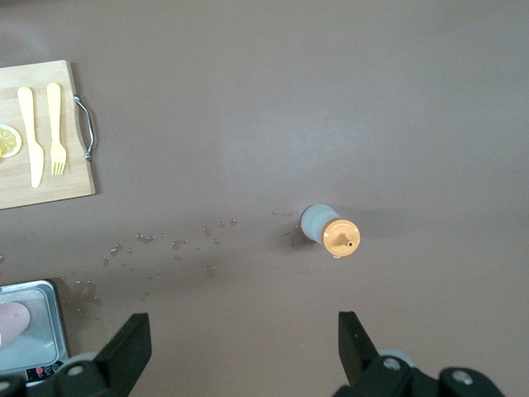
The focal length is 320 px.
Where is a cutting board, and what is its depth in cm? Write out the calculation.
Location: (76, 182)
Endpoints: (26, 65), (47, 201)
Apparent span = sqrt((47 - 26)^2 + (201 - 65)^2) = 138 px
True span ≈ 23.9 cm
Distance = focal length * true span / apparent span = 320 * 23.9 / 138 = 55.4 cm
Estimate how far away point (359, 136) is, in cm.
60.0
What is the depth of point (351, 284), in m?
0.621
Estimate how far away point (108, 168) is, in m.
0.587
